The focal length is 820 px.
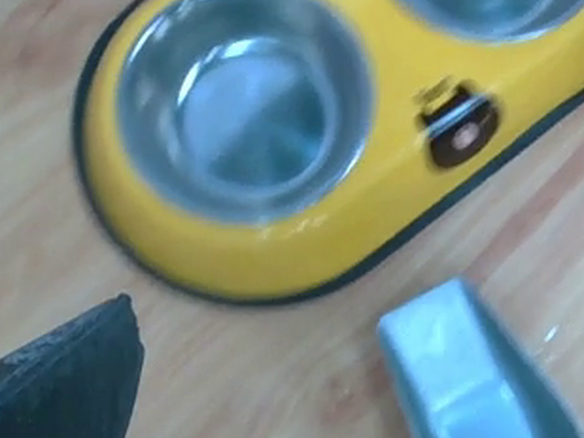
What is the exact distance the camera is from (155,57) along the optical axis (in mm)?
463

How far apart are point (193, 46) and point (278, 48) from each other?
4.8 cm

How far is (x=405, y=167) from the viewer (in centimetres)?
43.7

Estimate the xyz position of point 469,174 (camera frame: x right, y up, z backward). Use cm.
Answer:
(10.3, 2.6, -46.5)

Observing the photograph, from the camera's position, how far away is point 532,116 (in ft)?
1.511

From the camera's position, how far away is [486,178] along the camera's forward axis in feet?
1.537

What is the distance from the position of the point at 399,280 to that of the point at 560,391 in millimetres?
109

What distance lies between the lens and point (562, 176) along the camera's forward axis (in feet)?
1.536

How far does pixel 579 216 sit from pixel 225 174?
205 millimetres

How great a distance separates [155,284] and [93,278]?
36 mm

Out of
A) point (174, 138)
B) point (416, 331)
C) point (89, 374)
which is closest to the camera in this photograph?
point (89, 374)

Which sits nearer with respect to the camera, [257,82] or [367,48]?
[367,48]

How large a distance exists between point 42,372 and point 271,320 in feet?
1.181

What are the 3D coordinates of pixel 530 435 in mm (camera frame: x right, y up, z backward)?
(126, -115, -421)

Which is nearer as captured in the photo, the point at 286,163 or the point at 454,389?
the point at 454,389

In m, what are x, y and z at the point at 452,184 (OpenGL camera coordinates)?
(0.092, 0.020, -0.461)

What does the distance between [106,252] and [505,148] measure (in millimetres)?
238

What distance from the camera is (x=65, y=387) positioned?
0.379 ft

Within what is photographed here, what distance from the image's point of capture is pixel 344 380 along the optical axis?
0.456 meters

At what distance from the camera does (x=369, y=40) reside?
1.465ft

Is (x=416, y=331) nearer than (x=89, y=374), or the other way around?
(x=89, y=374)

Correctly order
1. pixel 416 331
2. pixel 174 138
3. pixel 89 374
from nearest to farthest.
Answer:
pixel 89 374
pixel 416 331
pixel 174 138

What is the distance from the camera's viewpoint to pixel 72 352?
11.9 centimetres
